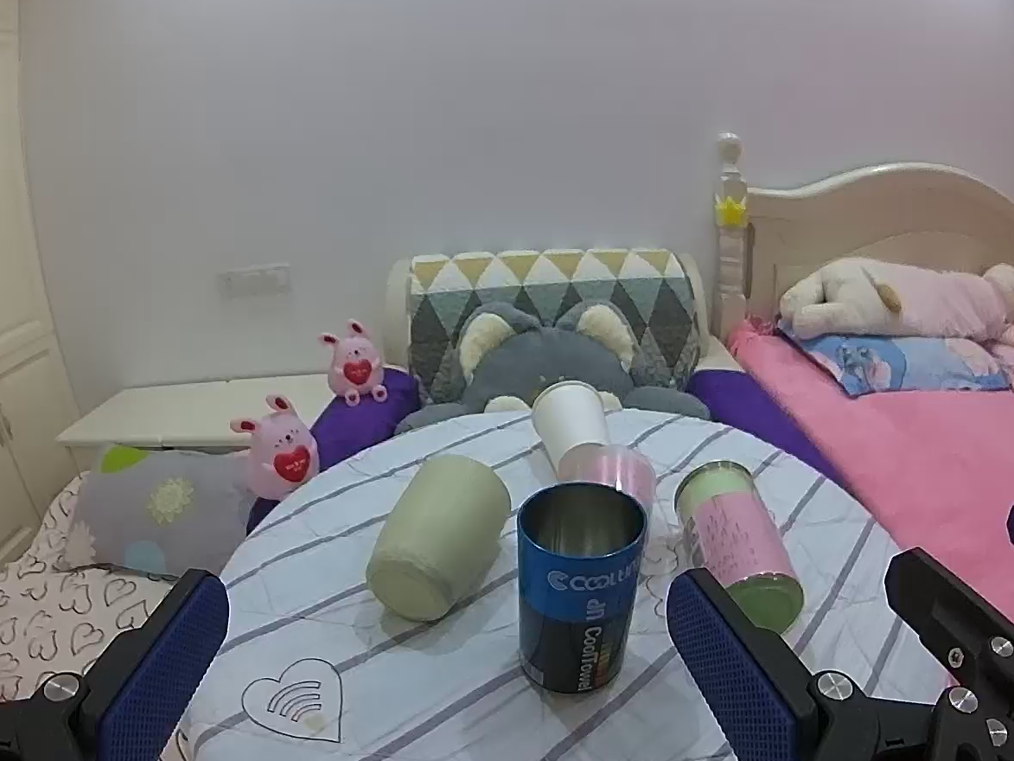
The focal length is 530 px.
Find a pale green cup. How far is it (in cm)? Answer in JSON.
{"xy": [436, 534], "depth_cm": 33.3}
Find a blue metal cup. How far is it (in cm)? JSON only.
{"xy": [579, 595], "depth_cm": 23.6}
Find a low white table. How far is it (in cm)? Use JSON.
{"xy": [180, 413], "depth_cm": 138.9}
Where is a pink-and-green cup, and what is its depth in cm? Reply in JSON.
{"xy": [742, 547], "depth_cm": 27.3}
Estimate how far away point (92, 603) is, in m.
0.931
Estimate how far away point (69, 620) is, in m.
0.878
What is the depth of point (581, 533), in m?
0.284
